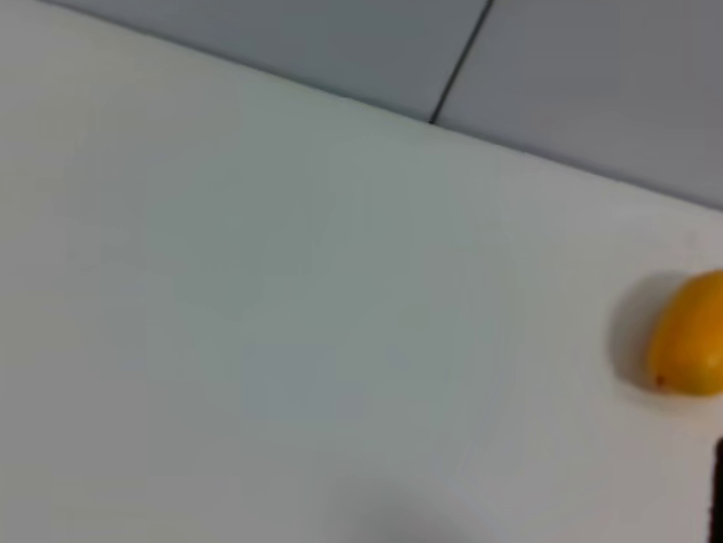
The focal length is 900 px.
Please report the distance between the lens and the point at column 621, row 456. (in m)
0.551
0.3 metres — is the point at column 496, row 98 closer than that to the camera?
No.
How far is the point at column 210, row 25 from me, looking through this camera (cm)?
64.1
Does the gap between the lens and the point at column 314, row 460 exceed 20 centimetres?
Yes.
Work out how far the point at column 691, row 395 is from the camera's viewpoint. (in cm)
58.6
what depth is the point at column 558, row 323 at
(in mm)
595
